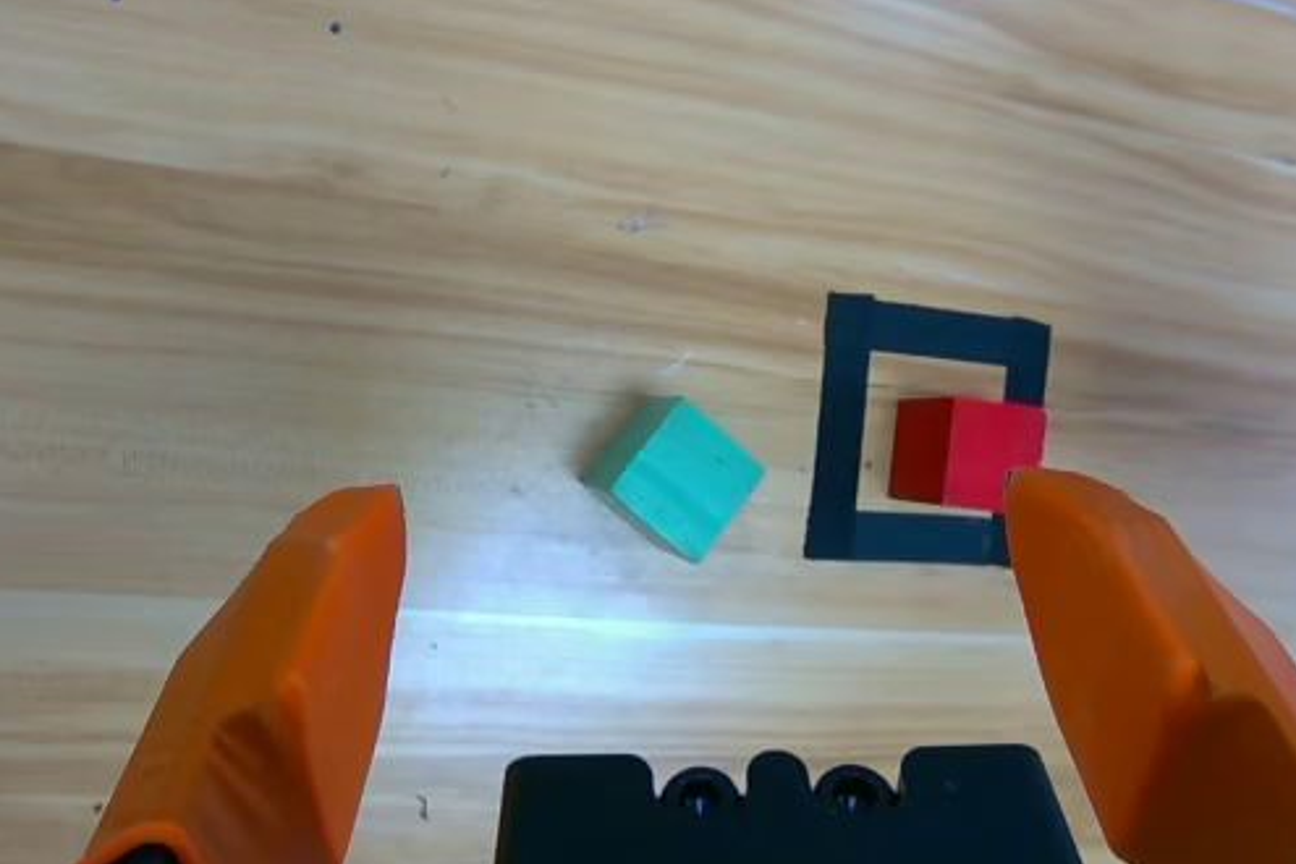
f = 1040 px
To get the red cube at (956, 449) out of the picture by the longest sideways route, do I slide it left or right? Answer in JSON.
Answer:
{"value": "left"}
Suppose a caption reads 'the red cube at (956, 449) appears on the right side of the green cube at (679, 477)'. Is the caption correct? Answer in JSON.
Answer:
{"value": "yes"}
